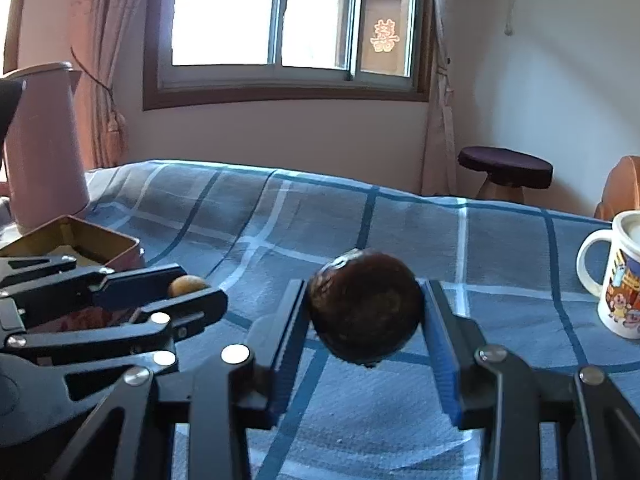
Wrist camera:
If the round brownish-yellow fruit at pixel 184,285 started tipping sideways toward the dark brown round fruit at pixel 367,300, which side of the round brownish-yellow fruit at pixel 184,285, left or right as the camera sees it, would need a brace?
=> right
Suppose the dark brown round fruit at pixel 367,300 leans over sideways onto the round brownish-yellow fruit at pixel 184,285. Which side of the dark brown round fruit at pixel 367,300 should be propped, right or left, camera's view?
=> left
